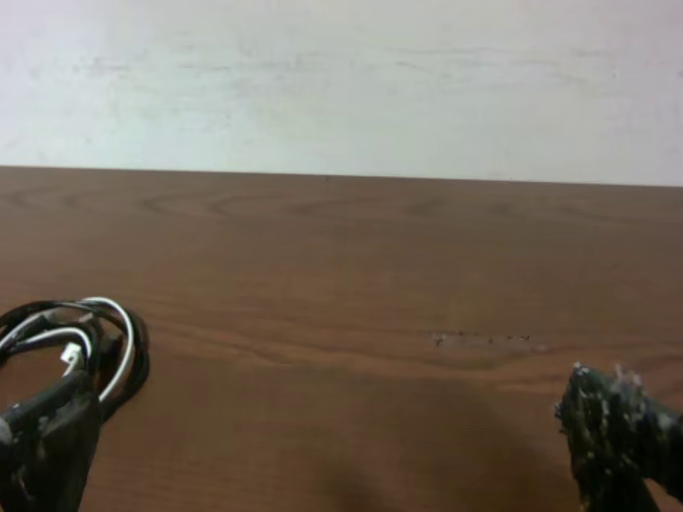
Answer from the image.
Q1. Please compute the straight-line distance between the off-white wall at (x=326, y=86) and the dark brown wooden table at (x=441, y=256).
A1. about 26.3 centimetres

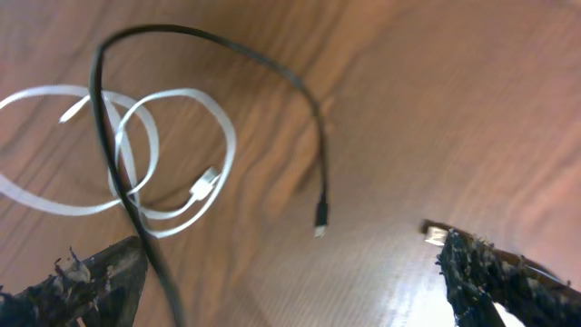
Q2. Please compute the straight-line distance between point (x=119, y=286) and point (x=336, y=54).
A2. about 23.0 centimetres

